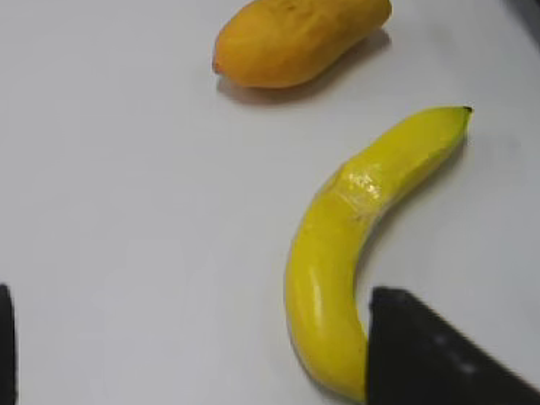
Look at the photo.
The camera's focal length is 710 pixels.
The camera depth at the banana at column 360, row 221 is 34.4 centimetres.
Relative to the jaws, the side-to-side position of the banana at column 360, row 221 is 8.5 centimetres right.
